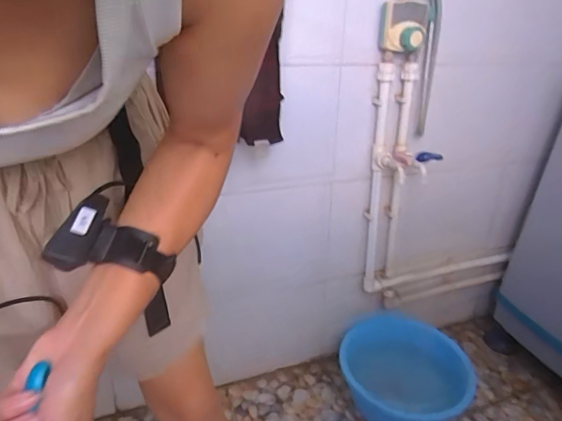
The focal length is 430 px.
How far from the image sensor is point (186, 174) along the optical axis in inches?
15.93

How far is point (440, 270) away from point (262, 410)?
2.192 ft

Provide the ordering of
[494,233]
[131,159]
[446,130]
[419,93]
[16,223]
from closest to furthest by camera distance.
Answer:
[16,223], [131,159], [419,93], [494,233], [446,130]

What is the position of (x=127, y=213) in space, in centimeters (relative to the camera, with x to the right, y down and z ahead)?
(-14.6, 0.3, 41.3)

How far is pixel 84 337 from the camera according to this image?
36.3 cm

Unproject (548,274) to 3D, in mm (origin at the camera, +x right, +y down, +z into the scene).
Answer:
(790, 188, 1273)

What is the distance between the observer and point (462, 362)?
3.974 ft

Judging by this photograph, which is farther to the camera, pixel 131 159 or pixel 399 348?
pixel 399 348

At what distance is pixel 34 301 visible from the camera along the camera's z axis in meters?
0.495

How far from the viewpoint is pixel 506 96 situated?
1406 mm

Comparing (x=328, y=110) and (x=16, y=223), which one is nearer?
(x=16, y=223)

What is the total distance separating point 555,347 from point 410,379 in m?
0.411

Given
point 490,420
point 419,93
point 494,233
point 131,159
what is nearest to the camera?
point 131,159

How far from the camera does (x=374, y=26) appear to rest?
984mm

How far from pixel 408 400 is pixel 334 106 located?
0.797 meters

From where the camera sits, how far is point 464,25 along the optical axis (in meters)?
1.594

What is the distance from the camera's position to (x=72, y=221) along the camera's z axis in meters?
0.376

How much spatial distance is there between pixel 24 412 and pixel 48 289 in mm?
189

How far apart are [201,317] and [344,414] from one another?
753mm

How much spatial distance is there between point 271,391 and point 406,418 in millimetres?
380

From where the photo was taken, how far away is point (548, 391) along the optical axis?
1.273 m

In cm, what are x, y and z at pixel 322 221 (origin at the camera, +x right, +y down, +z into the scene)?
(11.9, 3.1, 124.7)

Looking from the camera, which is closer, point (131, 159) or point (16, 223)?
point (16, 223)
